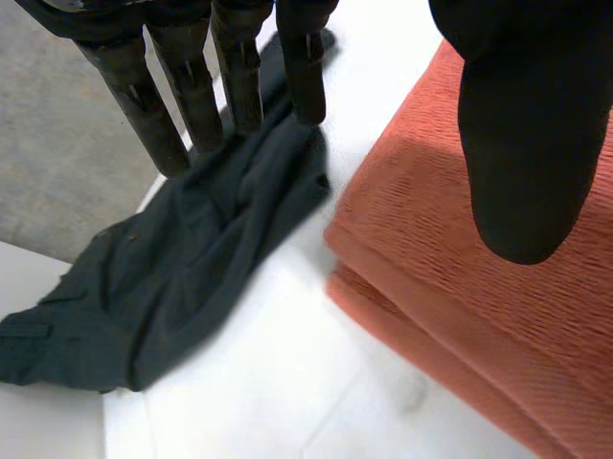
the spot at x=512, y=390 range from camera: 12.8 cm
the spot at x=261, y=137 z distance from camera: 31.6 cm
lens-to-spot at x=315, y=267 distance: 23.4 cm
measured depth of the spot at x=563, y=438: 11.6 cm
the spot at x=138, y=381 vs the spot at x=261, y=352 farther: the spot at x=138, y=381
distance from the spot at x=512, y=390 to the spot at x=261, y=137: 25.6 cm
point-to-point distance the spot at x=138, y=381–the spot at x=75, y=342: 7.3 cm
